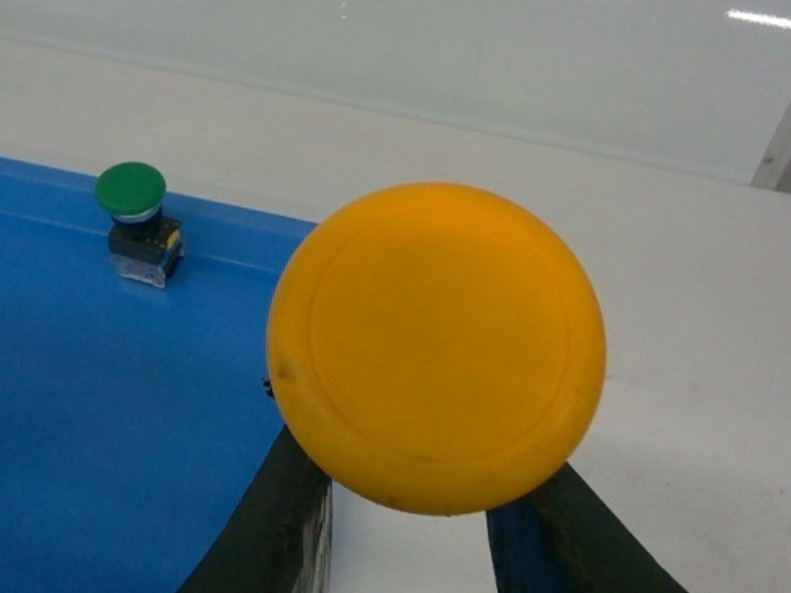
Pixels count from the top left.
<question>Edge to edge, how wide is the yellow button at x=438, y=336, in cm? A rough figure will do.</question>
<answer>4 cm</answer>
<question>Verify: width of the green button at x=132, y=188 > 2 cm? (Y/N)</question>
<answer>Y</answer>
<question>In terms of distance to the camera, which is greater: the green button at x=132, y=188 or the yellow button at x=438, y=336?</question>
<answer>The green button</answer>
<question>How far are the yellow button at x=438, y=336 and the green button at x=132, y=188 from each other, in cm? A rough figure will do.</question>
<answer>31 cm</answer>
